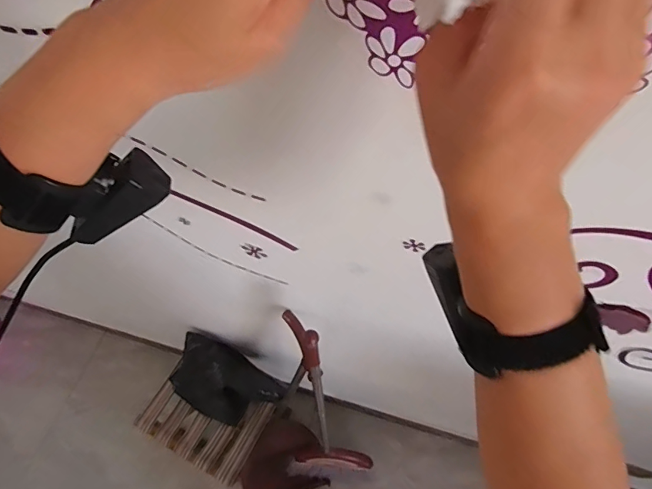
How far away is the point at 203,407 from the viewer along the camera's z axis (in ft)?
3.556

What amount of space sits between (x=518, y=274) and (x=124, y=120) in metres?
0.205

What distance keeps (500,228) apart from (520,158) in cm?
3.6

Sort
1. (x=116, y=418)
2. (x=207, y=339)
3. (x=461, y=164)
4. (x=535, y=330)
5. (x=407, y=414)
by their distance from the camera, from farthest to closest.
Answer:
(x=116, y=418), (x=407, y=414), (x=207, y=339), (x=535, y=330), (x=461, y=164)

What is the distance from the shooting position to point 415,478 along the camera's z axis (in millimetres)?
1245

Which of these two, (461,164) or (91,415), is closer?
(461,164)

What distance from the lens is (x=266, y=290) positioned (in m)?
0.769

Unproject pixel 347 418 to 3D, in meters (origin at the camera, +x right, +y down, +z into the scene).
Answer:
(0.067, 0.540, 1.345)

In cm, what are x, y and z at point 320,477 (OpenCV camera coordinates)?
(-1.7, 66.6, 123.3)

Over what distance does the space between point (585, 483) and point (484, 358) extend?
0.079 m

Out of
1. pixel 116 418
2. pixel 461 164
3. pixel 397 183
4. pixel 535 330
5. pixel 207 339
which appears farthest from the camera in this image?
pixel 116 418

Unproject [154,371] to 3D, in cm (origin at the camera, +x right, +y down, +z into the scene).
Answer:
(-58.8, 43.6, 146.5)

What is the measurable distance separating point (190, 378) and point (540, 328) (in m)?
1.055

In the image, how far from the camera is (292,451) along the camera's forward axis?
4.110 ft

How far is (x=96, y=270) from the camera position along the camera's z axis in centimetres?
146.4

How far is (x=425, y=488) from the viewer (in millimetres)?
1223

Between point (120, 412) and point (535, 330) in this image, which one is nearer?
point (535, 330)

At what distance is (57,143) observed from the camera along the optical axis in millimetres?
203

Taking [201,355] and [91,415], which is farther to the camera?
[91,415]

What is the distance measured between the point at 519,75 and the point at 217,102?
285mm

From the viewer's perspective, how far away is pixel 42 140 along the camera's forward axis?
0.201 metres

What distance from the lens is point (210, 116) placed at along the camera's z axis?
389 mm

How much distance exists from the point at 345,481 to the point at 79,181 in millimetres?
1322
